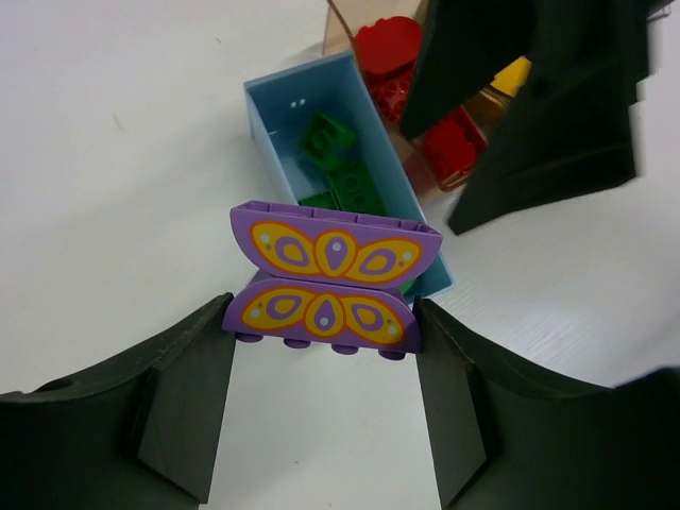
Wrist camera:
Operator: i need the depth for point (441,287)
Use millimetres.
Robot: 262 millimetres
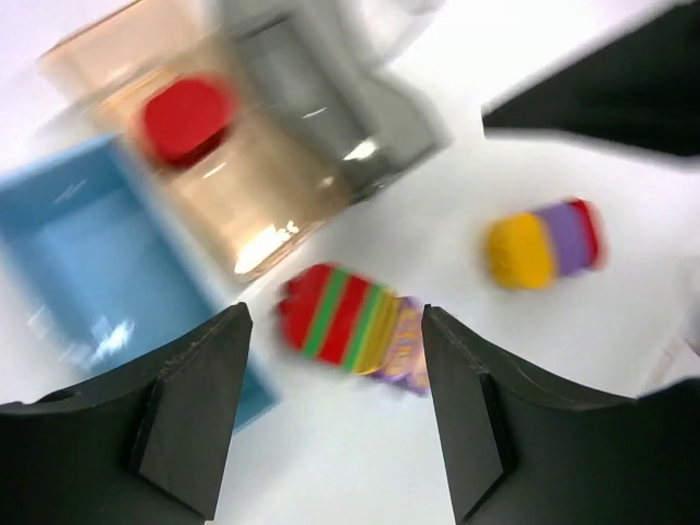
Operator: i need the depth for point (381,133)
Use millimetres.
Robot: 347 millimetres
